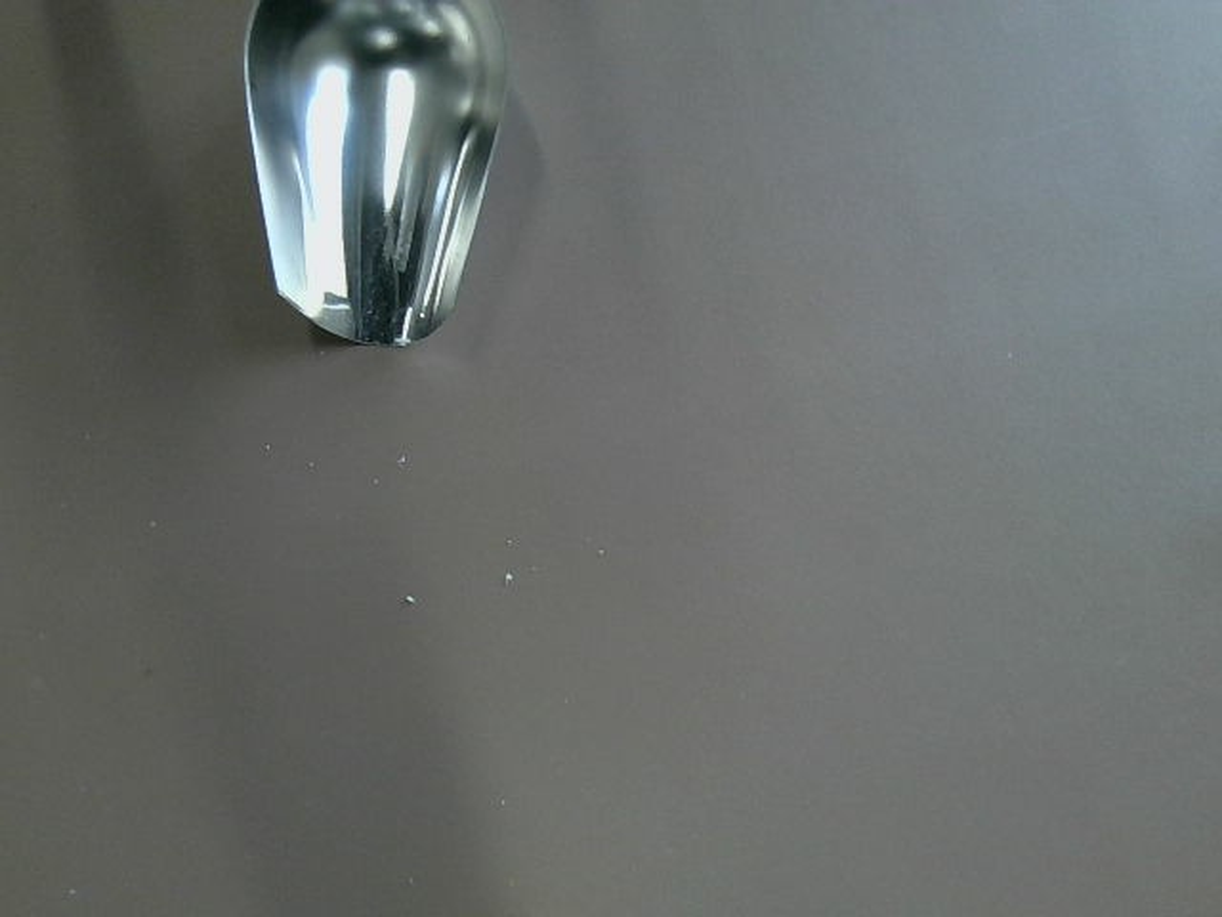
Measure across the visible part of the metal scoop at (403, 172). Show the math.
Real size ≈ 8.5 cm
Edges: (258, 172), (485, 172)
Size in pixels = 485 - 258 = 227 px
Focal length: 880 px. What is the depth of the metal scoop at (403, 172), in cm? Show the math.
Depth = focal length · real size / size in pixels = 880 · 8.5 / 227 = 33.0 cm
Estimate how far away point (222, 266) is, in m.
0.359
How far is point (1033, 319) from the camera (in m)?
0.362
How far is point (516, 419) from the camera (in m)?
0.357
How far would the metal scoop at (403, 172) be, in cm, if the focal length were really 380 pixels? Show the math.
Depth = focal length · real size / size in pixels = 380 · 8.5 / 227 = 14.2 cm
